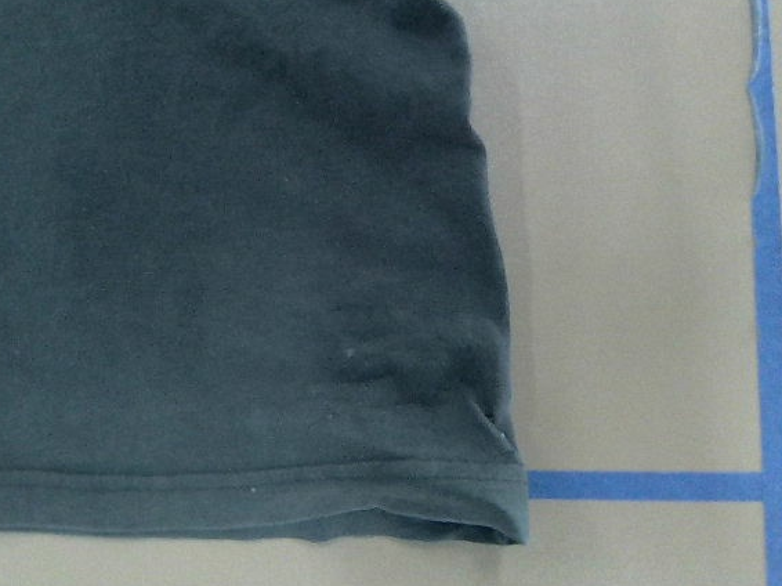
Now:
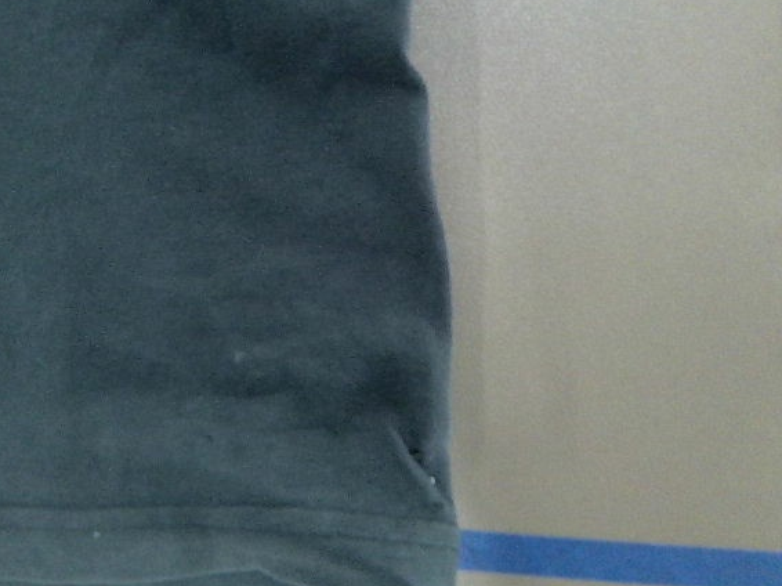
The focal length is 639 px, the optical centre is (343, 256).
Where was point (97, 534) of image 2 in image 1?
[253, 489]
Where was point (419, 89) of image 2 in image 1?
[480, 148]
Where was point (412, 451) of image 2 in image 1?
[487, 415]
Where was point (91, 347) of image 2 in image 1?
[234, 351]
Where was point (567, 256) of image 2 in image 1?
[591, 267]
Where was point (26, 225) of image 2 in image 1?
[173, 258]
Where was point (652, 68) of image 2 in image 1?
[649, 124]
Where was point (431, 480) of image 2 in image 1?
[502, 435]
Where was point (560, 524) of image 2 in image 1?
[593, 462]
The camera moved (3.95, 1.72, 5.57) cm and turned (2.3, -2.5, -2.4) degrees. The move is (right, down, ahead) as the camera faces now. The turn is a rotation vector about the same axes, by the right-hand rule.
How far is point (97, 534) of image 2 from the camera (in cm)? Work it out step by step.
Match in image 1: (253, 489)
Lens distortion: small
With the camera's turn undone = (253, 489) rotated by (-2.3, 2.5, 2.4) degrees = (270, 514)
Disparity in x = 270 - 97 = 173 px
Pixels from centre = 270 - 343 = -73 px
Depth = (focal length * move right - pixels from centre * move ahead) / disparity = (639 * 3.95 - (-73) * 5.57) / 173 = (2524.05 - (-406.61)) / 173 = 2930.66 / 173 = 16.9 cm
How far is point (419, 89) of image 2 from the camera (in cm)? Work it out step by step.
Match in image 1: (480, 148)
Lens distortion: small
With the camera's turn undone = (480, 148) rotated by (-2.3, 2.5, 2.4) degrees = (512, 180)
Disparity in x = 512 - 419 = 93 px
Pixels from centre = 512 - 343 = 169 px
Depth = (focal length * move right - pixels from centre * move ahead) / disparity = (639 * 3.95 - 169 * 5.57) / 93 = (2524.05 - 941.33) / 93 = 1582.72 / 93 = 17.0 cm
